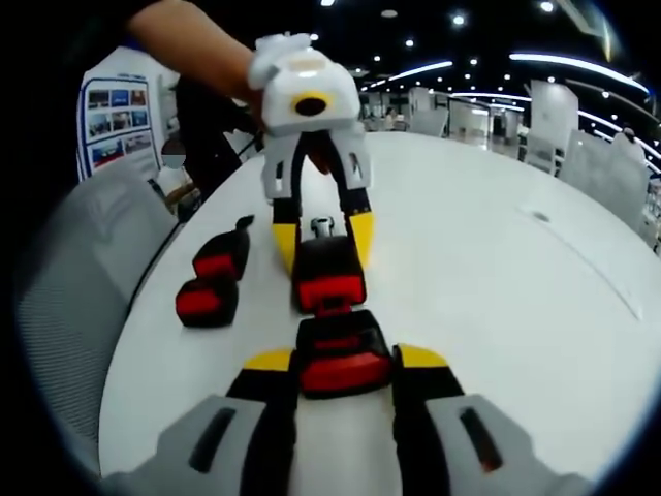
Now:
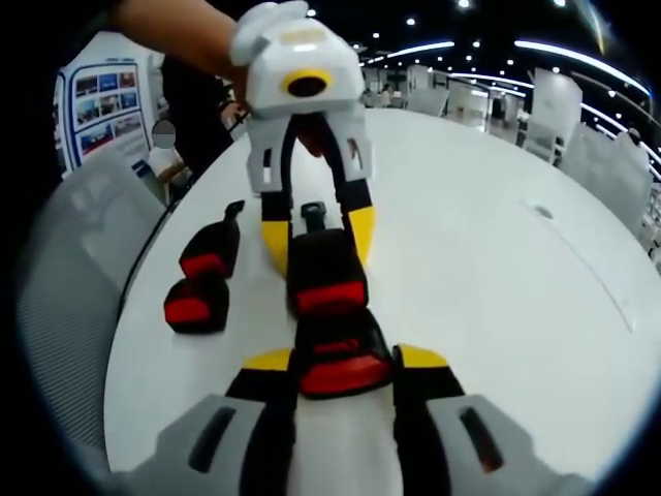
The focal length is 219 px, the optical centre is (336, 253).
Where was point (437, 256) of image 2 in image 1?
[436, 258]
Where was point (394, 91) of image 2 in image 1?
[396, 114]
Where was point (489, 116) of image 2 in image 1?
[490, 134]
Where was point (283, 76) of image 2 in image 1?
[291, 98]
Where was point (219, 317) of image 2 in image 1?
[228, 311]
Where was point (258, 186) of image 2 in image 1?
[271, 193]
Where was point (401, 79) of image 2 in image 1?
[403, 102]
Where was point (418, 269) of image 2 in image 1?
[418, 269]
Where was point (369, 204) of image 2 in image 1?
[368, 210]
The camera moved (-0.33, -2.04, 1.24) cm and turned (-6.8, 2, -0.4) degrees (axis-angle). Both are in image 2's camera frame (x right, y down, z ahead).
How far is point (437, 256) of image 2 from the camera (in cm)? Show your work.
Match in image 1: (436, 258)
Lens distortion: too large to triangulate
Depth ~ 18.5 cm
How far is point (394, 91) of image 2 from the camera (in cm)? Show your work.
Match in image 1: (396, 114)
Lens distortion: too large to triangulate
Depth ~ 407.3 cm
